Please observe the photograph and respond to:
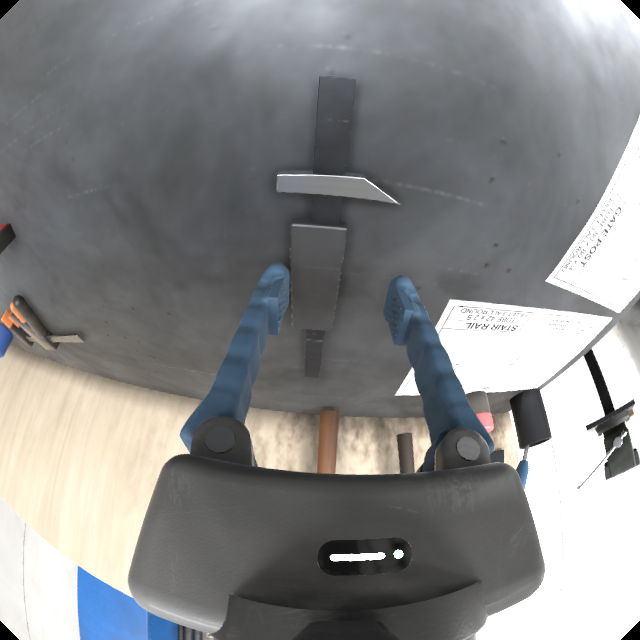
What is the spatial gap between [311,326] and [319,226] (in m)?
0.104

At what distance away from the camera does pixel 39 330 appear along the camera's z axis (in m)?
0.287

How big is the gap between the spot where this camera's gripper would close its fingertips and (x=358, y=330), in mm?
91

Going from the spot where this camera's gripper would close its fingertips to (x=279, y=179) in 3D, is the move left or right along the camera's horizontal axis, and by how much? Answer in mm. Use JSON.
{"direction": "left", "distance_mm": 36}

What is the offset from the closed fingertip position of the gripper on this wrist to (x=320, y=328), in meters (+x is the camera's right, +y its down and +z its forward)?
(-0.012, 0.026, 0.066)

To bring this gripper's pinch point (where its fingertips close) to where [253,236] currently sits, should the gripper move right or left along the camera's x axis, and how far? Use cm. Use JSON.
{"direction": "left", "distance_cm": 6.0}

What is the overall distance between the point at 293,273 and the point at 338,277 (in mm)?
33

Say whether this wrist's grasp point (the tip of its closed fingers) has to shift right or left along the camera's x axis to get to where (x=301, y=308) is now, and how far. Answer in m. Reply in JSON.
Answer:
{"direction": "left", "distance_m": 0.028}

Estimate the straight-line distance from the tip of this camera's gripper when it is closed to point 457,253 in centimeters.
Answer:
9.7

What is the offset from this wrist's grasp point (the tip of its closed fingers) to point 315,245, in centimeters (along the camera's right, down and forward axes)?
(-1.5, -3.1, -0.4)

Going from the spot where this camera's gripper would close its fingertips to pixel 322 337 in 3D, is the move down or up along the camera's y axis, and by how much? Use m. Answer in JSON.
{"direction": "down", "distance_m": 0.036}

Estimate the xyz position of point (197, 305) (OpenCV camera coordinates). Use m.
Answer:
(-0.121, -0.014, 0.242)

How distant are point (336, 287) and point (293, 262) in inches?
1.53

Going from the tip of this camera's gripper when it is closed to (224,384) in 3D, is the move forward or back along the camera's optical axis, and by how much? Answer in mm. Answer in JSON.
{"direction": "back", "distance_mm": 87}

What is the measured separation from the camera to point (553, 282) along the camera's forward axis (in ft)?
0.598

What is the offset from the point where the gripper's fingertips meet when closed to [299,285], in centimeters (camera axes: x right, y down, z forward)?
(-2.8, -0.8, 2.6)

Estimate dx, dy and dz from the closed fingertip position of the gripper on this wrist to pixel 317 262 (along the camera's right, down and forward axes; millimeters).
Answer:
(-14, -22, 7)

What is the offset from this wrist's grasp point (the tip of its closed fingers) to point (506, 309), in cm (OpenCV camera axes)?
(17.3, 0.8, 4.2)

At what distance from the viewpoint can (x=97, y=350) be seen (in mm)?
352

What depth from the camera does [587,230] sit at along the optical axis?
13.2 cm
